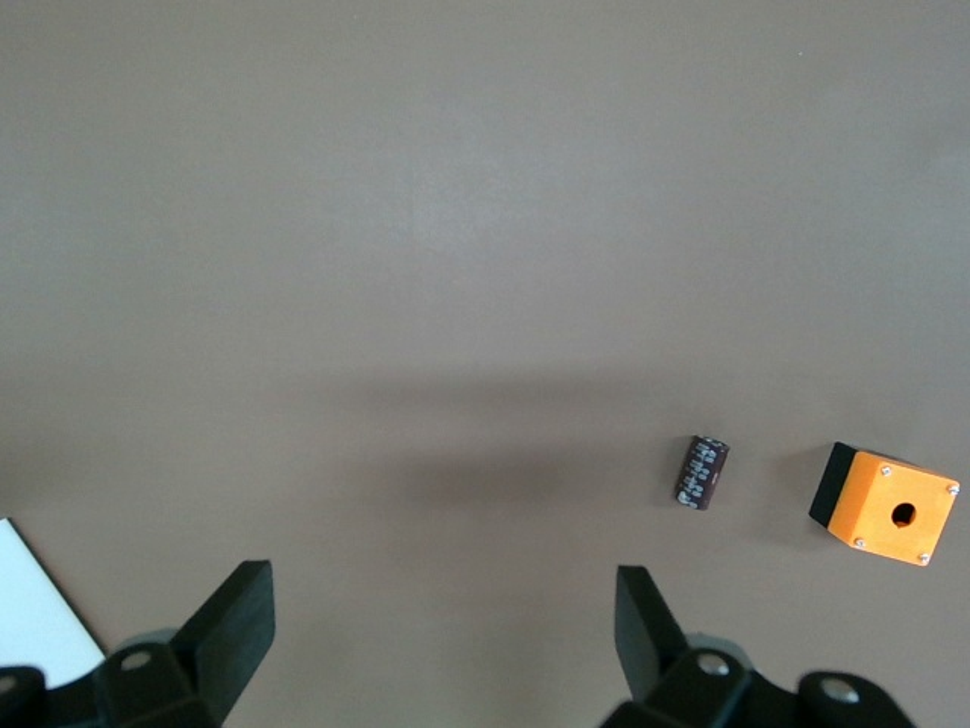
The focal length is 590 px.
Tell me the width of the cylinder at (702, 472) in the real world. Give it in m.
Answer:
approx. 0.034 m
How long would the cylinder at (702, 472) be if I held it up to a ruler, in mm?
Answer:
approx. 63 mm
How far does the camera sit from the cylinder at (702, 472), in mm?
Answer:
approx. 516 mm
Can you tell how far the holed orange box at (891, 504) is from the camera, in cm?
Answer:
approx. 48.3 cm
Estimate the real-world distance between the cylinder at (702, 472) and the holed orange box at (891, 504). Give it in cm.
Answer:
approx. 15.2 cm
